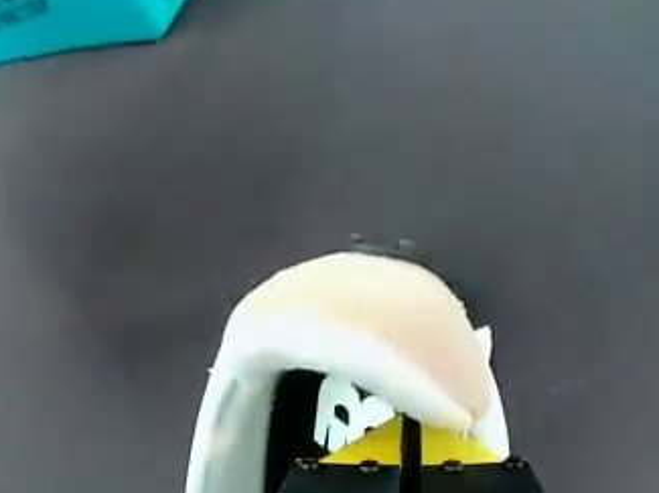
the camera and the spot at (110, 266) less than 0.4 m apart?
yes

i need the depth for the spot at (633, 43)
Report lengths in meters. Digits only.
0.192

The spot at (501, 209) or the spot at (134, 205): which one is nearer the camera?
spot at (501, 209)

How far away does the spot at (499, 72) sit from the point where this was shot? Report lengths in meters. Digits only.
0.199

